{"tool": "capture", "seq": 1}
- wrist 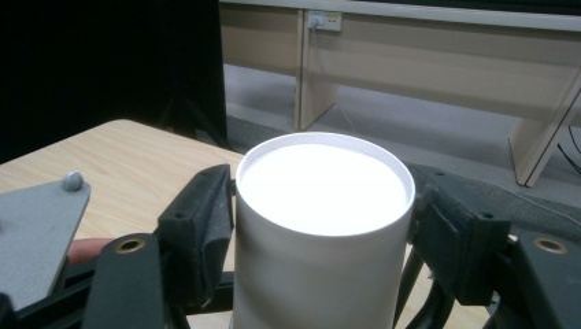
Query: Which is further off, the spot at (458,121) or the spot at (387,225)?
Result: The spot at (458,121)
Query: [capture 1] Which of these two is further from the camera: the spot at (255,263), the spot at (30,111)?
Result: The spot at (30,111)
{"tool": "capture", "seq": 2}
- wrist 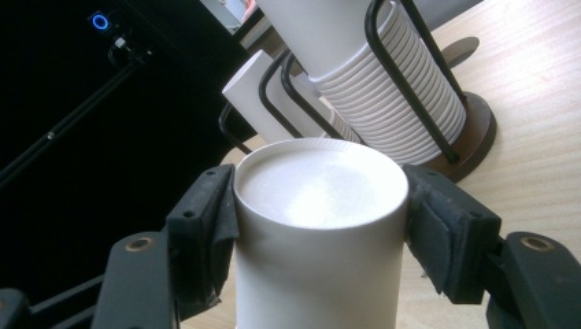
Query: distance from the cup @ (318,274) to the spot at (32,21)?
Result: 45.2 inches
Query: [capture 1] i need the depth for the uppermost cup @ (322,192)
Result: 3.4 inches
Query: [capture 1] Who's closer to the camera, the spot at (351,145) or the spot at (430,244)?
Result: The spot at (430,244)
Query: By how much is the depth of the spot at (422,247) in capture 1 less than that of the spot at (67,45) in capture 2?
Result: 31.8 inches
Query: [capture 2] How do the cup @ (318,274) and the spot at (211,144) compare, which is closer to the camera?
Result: The cup @ (318,274)
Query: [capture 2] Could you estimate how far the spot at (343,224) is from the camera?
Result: 2.9 inches
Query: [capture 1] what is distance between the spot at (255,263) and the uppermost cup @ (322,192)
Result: 1.1 inches
